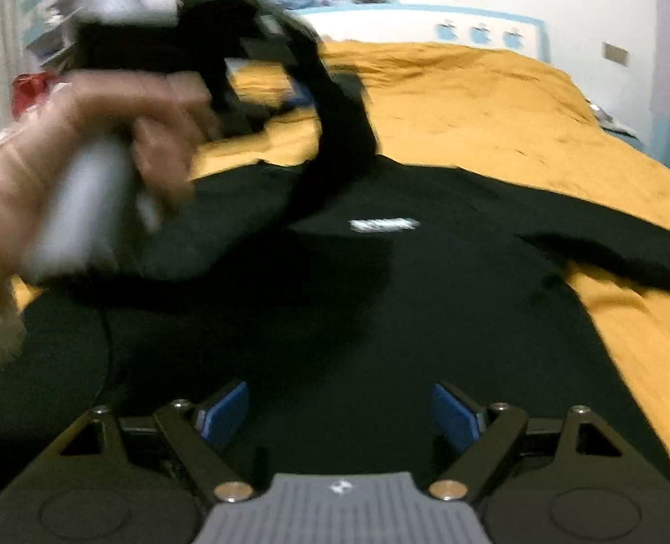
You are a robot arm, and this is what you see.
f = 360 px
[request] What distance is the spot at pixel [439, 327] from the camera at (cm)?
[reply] ~25.0cm
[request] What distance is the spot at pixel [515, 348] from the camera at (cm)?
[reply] ~22.4cm
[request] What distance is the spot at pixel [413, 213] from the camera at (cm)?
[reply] ~39.3cm
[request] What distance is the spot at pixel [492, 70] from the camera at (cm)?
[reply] ~134.3cm
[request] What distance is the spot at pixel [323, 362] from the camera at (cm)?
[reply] ~23.2cm
